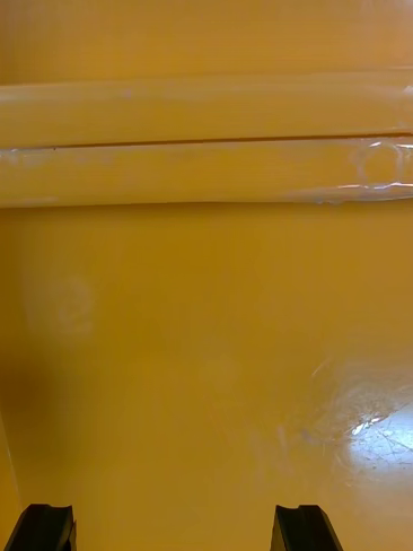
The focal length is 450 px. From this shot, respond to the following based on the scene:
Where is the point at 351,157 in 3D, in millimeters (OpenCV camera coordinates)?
(37, -30, 117)

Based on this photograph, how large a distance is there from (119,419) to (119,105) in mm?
159

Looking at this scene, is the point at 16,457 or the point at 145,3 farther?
the point at 16,457

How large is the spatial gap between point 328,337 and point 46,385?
13.7 cm

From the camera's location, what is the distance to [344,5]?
0.165m

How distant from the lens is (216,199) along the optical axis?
0.121m

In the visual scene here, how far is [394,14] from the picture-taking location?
0.546 feet

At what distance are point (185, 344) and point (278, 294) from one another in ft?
0.158

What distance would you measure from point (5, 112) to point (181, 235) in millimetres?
91

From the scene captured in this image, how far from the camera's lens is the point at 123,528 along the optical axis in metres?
0.244

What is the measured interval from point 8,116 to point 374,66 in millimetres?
132

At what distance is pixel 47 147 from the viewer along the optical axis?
0.115 m

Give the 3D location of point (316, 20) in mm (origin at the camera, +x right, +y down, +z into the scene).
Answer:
(39, -91, 166)

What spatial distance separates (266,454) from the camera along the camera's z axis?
22.8 cm

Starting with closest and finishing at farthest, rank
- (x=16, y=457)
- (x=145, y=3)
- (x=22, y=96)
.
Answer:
(x=22, y=96) → (x=145, y=3) → (x=16, y=457)

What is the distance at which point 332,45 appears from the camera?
0.169m

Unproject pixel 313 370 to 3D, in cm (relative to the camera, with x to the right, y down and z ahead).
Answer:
(5.0, 4.5, 21.3)

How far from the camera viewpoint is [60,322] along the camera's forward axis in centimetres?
20.2

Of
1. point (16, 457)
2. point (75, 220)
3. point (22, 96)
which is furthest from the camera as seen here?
point (16, 457)

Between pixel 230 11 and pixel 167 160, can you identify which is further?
pixel 230 11

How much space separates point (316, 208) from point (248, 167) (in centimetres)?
7.8

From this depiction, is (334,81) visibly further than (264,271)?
No

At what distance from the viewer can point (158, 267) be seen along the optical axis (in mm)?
194
